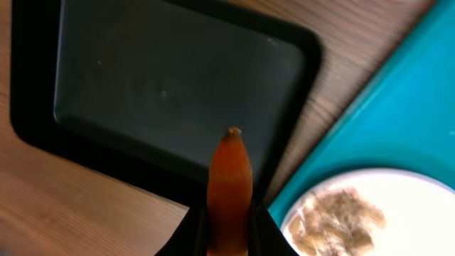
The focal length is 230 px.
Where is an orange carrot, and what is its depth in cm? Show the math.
Position in the image: (229, 190)
Endpoints: (207, 191), (252, 191)
Apparent size = 252 − 207 = 45 px
Real size ≈ 1.7 cm
Depth = focal length × real size / apparent size = 230 × 1.7 / 45 = 8.7 cm
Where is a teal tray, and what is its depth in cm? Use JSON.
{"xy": [392, 131], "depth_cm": 21.3}
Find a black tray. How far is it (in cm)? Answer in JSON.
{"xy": [141, 73], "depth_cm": 23.9}
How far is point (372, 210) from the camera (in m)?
0.23
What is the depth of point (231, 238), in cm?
8.4
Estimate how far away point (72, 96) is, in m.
0.26
